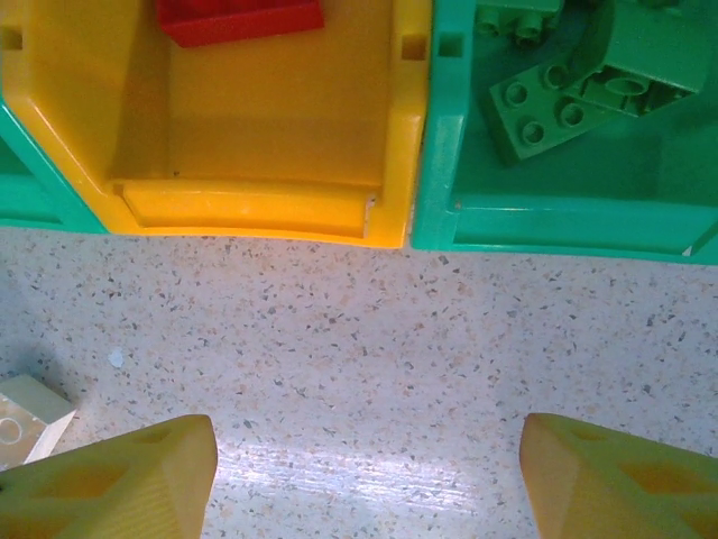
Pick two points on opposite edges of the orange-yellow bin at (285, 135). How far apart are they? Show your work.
Physical span ≈ 11.9 cm
Edges: (24, 124), (422, 124)
Apparent span = 422 - 24 = 398 px
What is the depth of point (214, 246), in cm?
20.7
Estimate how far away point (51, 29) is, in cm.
13.1
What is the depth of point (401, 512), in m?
0.215
